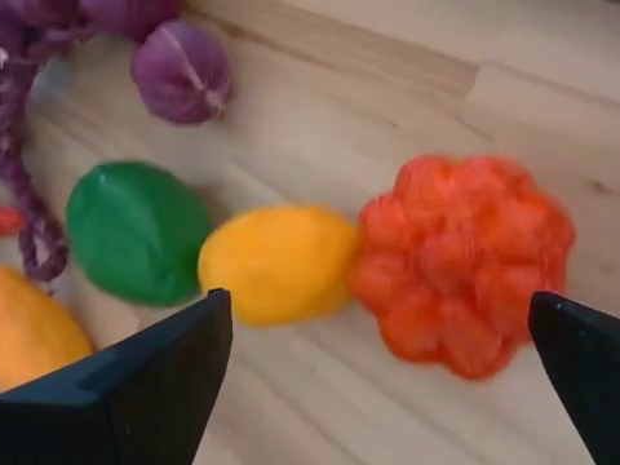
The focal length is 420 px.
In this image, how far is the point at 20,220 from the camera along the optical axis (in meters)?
0.331

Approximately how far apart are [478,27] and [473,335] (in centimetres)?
13.4

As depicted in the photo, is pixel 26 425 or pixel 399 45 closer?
pixel 26 425

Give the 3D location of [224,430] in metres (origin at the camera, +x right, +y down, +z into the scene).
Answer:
(-0.048, 0.113, 0.242)

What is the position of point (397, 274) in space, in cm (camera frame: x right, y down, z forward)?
(2.9, 1.4, 13.4)

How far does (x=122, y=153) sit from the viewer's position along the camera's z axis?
0.979ft

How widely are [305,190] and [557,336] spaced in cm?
14.9

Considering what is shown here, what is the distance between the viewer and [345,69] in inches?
8.28

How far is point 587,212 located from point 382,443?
0.135 metres

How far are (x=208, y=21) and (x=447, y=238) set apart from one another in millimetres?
214

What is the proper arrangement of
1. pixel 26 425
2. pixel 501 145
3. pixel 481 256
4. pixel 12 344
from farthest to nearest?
pixel 12 344 → pixel 501 145 → pixel 481 256 → pixel 26 425

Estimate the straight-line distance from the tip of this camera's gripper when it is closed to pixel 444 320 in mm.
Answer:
29

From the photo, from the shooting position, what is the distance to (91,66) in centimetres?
32.0

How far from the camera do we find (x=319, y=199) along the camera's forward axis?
21.5 centimetres

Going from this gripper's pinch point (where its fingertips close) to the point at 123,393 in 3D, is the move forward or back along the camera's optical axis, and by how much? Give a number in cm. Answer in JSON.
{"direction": "back", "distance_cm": 4.3}

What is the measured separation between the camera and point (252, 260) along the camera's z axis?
0.171 m

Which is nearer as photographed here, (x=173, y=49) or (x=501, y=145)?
(x=501, y=145)

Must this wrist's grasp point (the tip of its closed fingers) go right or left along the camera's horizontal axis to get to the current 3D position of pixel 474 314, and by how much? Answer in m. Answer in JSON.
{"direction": "right", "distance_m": 0.029}

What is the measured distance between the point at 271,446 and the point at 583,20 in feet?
0.806

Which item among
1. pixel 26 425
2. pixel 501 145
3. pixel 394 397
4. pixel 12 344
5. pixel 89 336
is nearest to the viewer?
pixel 26 425

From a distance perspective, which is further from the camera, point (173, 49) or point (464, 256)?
point (173, 49)

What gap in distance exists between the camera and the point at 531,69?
16.5 cm

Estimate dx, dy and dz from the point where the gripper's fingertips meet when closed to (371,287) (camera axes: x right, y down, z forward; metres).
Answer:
(0.000, -0.001, 0.032)

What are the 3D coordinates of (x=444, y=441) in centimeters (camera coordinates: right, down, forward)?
(5.9, 9.2, 17.7)

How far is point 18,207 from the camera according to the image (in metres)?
0.329

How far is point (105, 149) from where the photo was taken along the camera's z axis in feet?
1.010

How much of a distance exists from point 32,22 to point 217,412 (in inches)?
9.46
